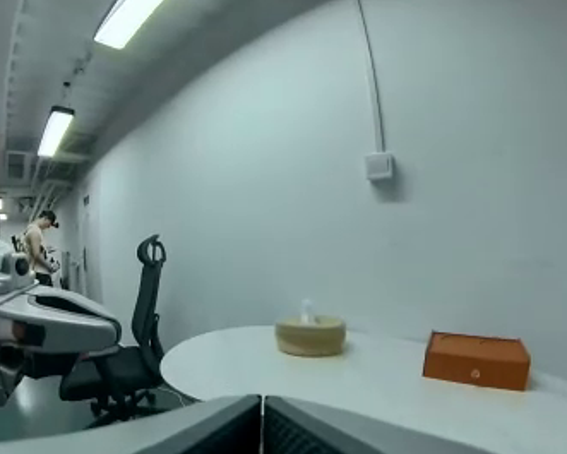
Question: What depth does the camera see the spot at (281, 365) at?
Answer: about 63.0cm

Question: Distance of the spot at (324, 295) from the lens?
Answer: about 97.9cm

Question: What's the z-distance of the spot at (177, 232) from the camera?
Answer: about 158.0cm

Question: Could you figure out which of the spot at (410, 163) and the spot at (170, 59) is farther away?
Answer: the spot at (170, 59)

Question: The spot at (304, 329) to the spot at (281, 365), how far?
Answer: about 12.2cm

Question: What's the distance to the spot at (240, 297) from the camera position?
Answer: about 123.5cm

Question: Along the viewing direction, how far away is the spot at (304, 329)?
Answer: about 69.8cm

